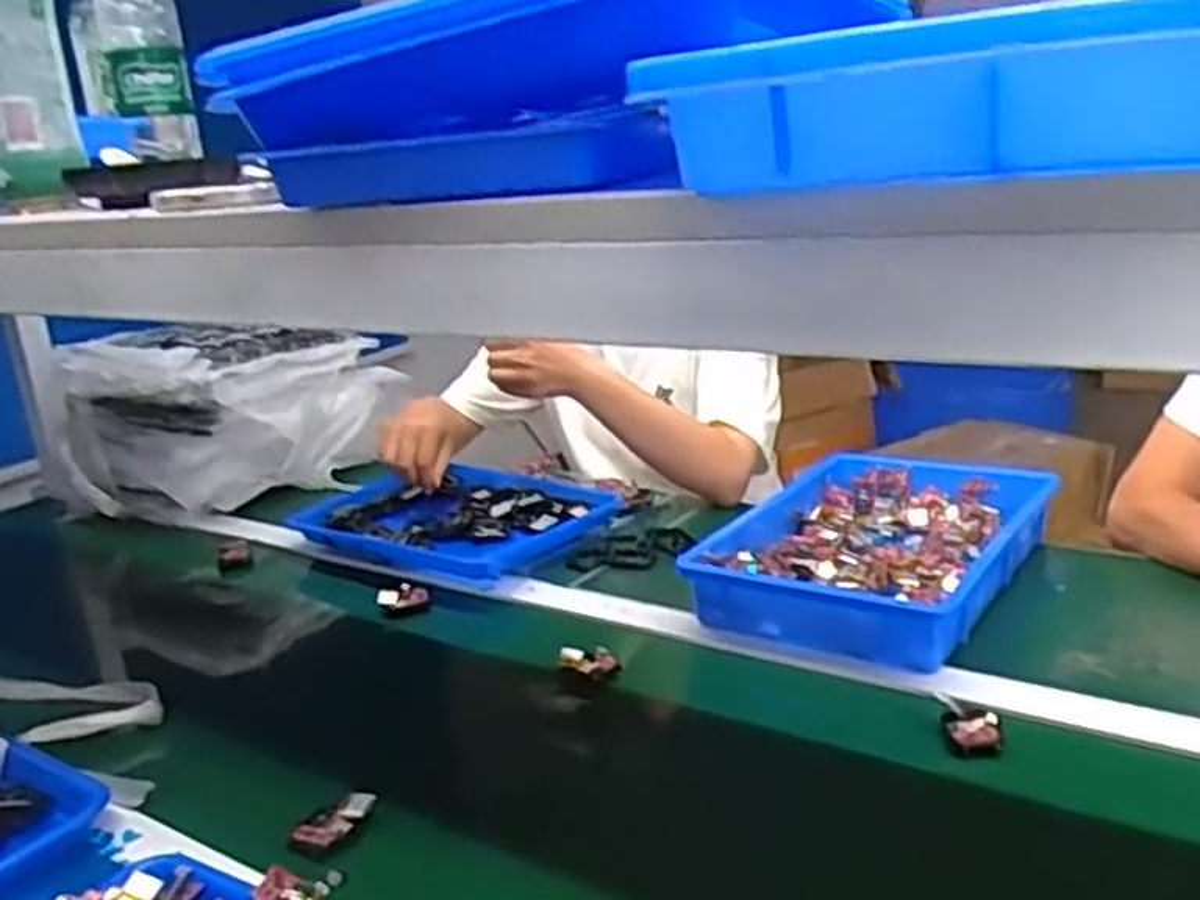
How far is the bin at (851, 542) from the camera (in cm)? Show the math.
Opposite edges: (682, 554), (1006, 585)
Real span ≈ 31.2 cm
Span in pixels = √((1006 − 682)² + (585 − 554)²) = 325 px
Focal length ≈ 1080 px
Depth = focal length × real span / span in pixels = 1080 × 31.2 / 325 = 103.7 cm
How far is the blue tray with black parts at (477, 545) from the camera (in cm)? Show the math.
Opposite edges: (287, 524), (619, 499)
Real span ≈ 37.1 cm
Span in pixels = √((619 − 287)² + (524 − 499)²) = 333 px
Depth = focal length × real span / span in pixels = 1080 × 37.1 / 333 = 120.3 cm
